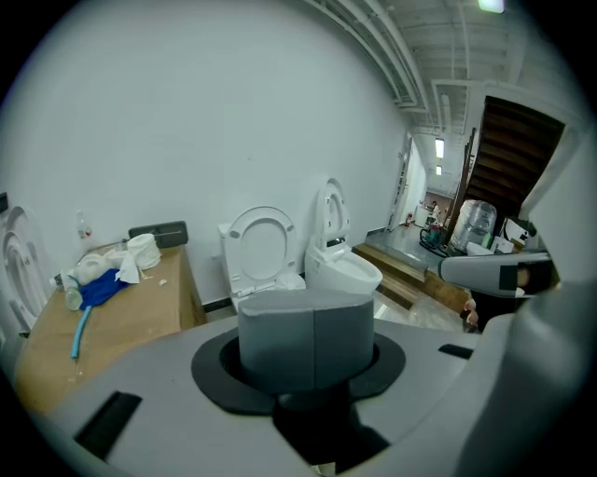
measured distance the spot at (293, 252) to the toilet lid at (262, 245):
18 centimetres
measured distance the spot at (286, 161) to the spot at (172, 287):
91 centimetres
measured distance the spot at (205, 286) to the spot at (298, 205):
89 centimetres
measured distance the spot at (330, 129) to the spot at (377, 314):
165 centimetres
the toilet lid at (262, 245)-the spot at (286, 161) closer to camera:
the toilet lid at (262, 245)
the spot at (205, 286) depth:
83 centimetres
